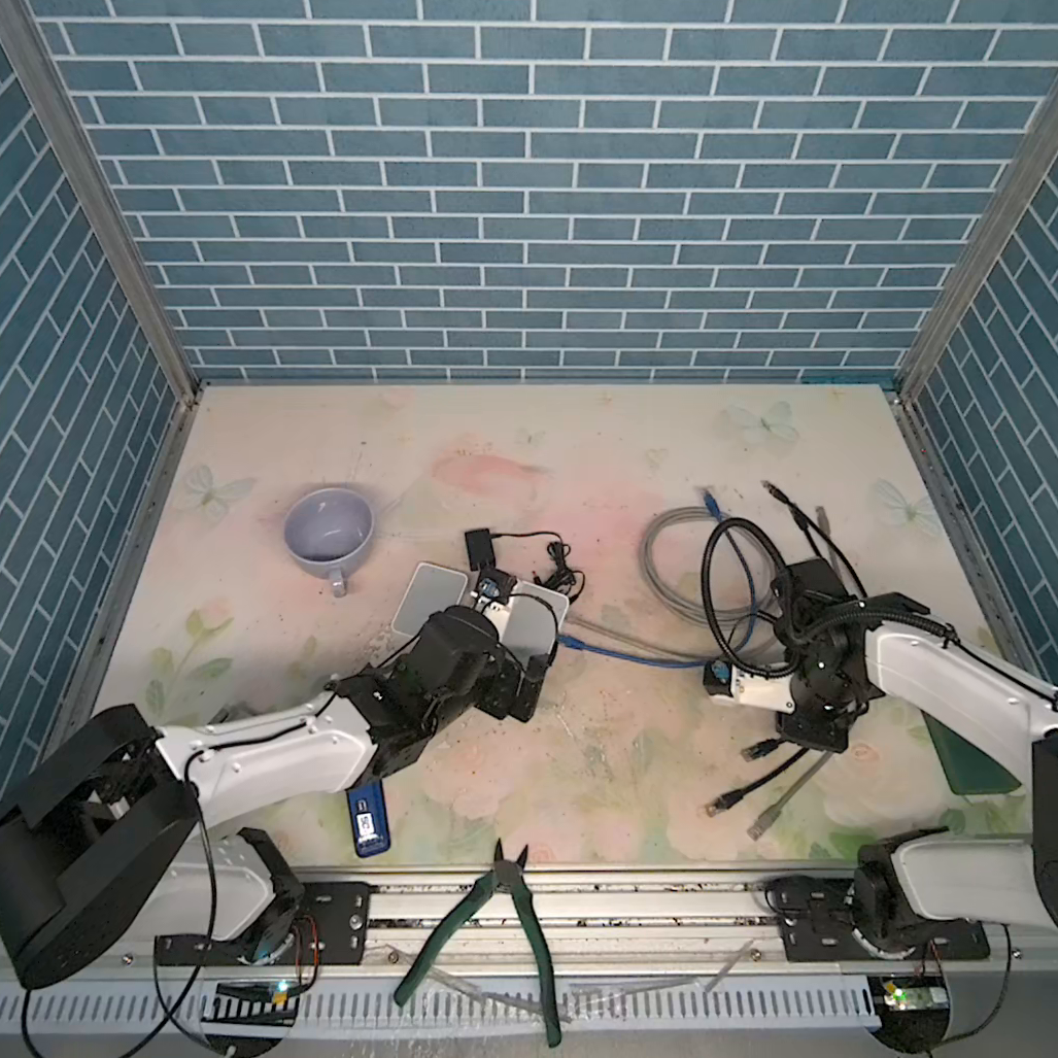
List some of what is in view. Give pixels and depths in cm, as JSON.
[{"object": "lavender ceramic cup", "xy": [329, 532], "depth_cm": 103.4}]
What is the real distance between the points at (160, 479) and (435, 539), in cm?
47.0
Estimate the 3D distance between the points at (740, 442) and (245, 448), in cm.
76.0
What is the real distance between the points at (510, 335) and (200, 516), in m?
0.54
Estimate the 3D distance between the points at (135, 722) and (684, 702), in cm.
62.9
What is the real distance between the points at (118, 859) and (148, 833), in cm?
2.1
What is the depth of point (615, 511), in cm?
108.5
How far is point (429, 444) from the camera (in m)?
1.17
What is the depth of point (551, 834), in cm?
81.0
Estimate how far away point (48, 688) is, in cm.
91.4
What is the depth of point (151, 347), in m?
1.18
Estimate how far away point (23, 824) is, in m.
0.44
